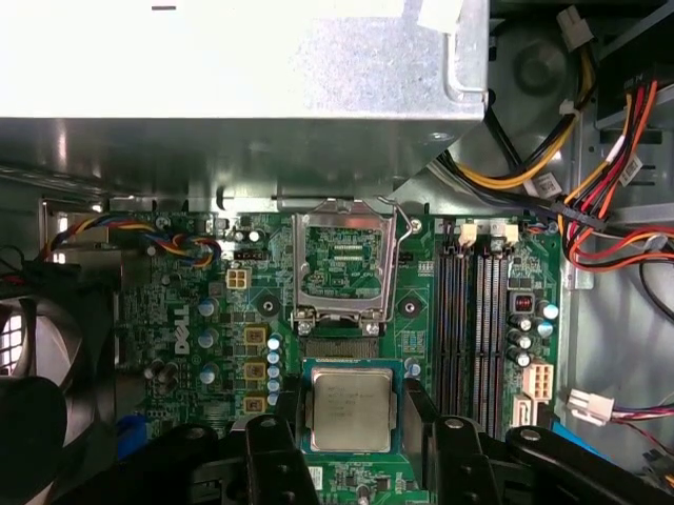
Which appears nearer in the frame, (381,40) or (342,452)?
(381,40)

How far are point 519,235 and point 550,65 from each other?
0.096 metres

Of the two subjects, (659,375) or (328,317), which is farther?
(659,375)

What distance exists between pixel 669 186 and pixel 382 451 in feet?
0.685

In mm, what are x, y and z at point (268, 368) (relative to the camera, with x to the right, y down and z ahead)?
(-35, 57, 221)

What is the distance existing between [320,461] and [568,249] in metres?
0.168

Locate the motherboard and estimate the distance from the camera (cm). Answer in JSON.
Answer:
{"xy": [191, 317], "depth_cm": 22.2}

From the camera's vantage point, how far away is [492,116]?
0.223 meters

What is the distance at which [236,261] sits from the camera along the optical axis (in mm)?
219

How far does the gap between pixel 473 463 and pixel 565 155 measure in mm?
198

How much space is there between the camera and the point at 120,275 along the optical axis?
190 mm

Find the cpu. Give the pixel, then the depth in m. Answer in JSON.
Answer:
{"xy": [350, 400], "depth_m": 0.155}

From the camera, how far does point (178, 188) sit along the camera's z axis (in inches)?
7.60

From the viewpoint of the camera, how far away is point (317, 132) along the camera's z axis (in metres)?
0.088

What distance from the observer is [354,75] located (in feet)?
0.253

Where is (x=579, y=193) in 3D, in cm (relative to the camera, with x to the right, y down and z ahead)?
(11.0, -3.0, 18.5)

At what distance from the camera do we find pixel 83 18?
0.077 m

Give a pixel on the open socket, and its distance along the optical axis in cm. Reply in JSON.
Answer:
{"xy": [342, 264], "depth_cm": 22.1}

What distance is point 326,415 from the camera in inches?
6.15
